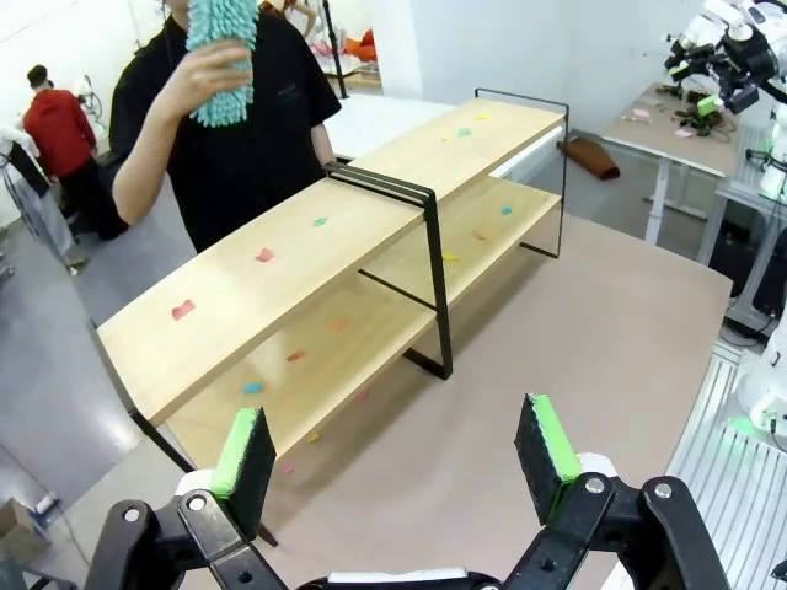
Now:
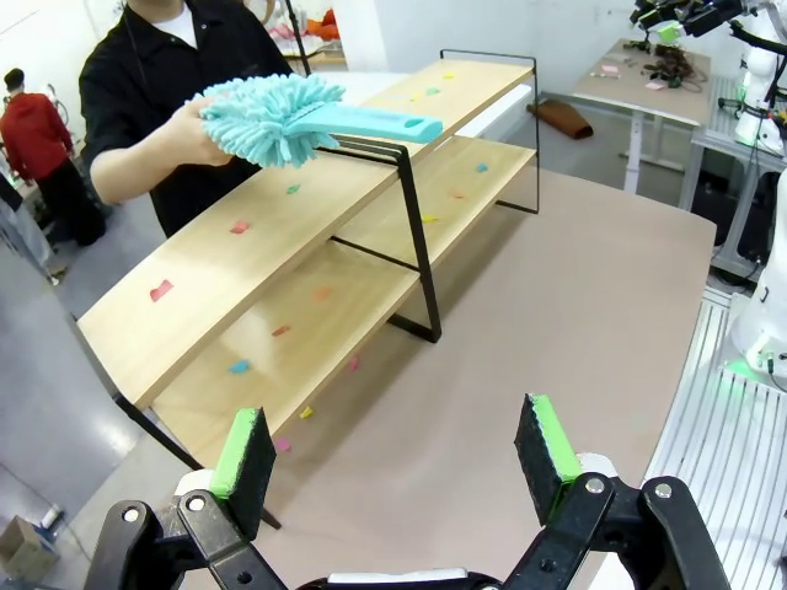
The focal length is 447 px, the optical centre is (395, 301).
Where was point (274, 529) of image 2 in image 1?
[271, 546]
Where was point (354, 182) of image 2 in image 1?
[381, 221]
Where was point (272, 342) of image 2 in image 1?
[286, 367]
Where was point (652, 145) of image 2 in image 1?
[677, 191]
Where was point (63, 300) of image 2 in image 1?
[80, 290]
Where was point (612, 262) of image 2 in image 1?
[627, 313]
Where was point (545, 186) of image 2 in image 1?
[567, 231]
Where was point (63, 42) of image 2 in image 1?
[102, 36]
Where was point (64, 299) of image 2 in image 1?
[81, 289]
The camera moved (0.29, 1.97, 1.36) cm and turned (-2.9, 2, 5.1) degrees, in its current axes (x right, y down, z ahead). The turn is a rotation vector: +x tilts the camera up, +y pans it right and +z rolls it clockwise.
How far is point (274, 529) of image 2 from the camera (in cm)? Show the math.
Match in image 1: (271, 546)
Lens distortion: too large to triangulate
Depth by eye ≈ 57.2 cm
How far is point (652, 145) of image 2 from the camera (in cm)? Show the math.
Match in image 1: (677, 191)
Lens distortion: too large to triangulate
Depth by eye ≈ 267.4 cm
